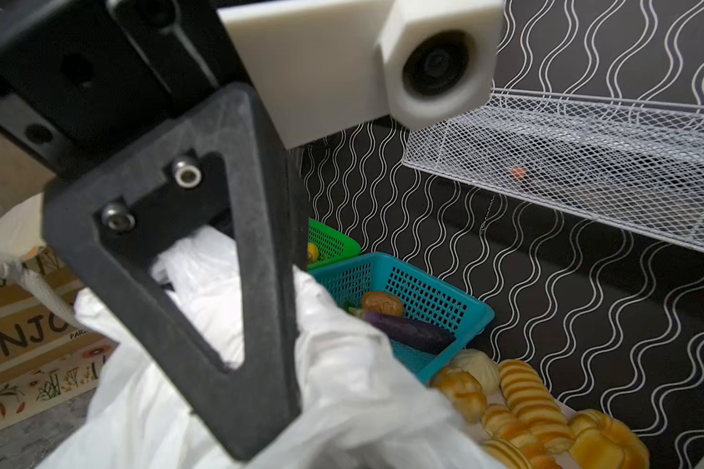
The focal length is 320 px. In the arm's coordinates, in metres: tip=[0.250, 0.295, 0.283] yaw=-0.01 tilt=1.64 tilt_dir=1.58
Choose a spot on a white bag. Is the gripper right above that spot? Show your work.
White bag: pixel (357, 425)
Where the gripper would land: (316, 439)
Gap right in the picture ≈ 0.003 m
Gap up in the picture ≈ -0.019 m (measured parallel to the ground, though from here the point appears above the landing spot)
Picture right, in the arm's axes = (cos(yaw), sin(yaw)) = (cos(-0.01), sin(-0.01)) = (1.000, -0.010)
Picture up, in the arm's axes = (-sin(yaw), cos(yaw)) = (0.010, 1.000)
Move = gap right × picture right + gap up × picture up = 0.003 × (1.000, -0.010) + (-0.019) × (0.010, 1.000) = (0.003, -0.019) m
Goal = tip + move = (0.250, 0.295) + (0.003, -0.019) = (0.253, 0.276) m
Distance to move = √(0.003² + (-0.019)²) = 0.019 m
Lined up (within 0.02 m)? 0.019 < 0.02, so yes
